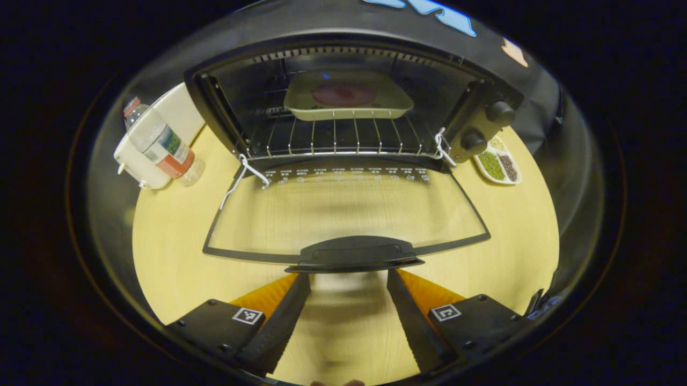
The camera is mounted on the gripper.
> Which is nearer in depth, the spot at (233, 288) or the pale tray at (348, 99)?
the spot at (233, 288)
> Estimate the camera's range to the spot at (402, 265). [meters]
0.112m
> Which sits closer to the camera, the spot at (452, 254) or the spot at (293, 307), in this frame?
the spot at (293, 307)
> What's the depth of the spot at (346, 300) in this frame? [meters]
0.148m
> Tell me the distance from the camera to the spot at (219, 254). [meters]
0.157m
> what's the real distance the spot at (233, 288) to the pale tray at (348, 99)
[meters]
0.298m
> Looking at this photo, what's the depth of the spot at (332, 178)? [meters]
0.218m
